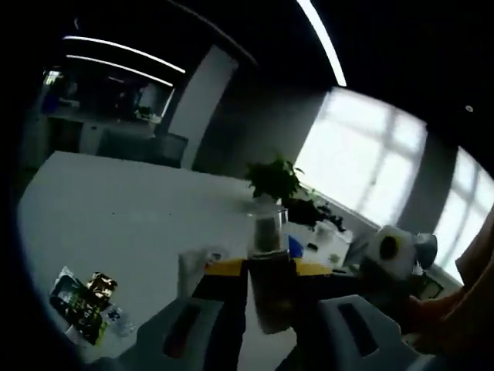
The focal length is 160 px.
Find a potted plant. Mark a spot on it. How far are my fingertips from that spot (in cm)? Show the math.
Where the fingertips would meet: pixel (259, 253), depth ~ 12.4 cm
Potted plant: pixel (273, 179), depth ~ 97.7 cm
Ahead = object depth - fingertip depth = 97.7 - 12.4 = 85.3 cm
Right of the fingertips ~ 6.6 cm
Down from the fingertips ~ -11.4 cm
Distance = sqrt(ahead**2 + right**2 + down**2) = sqrt(85.3**2 + 6.6**2 + (-11.4)**2) = 86.3 cm
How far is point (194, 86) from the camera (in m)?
2.035
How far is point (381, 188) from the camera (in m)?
1.745
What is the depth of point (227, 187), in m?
1.199
